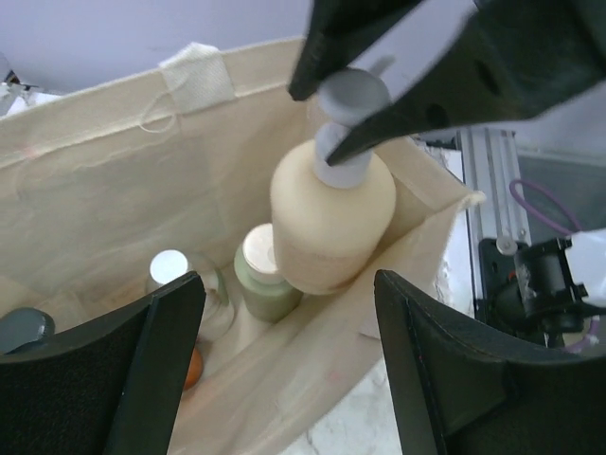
which nearer the spot at (548,279) vs the spot at (381,96): the spot at (381,96)
closest to lens, the spot at (84,352) or the spot at (328,23): the spot at (84,352)
true distance the spot at (394,386) to the spot at (381,96): 4 in
farther item, the spot at (525,269) vs the spot at (394,386): the spot at (525,269)
sensor-to-spot at (551,318) distance: 14 in
Euclidean distance the spot at (84,352) to the spot at (548,279): 16 in
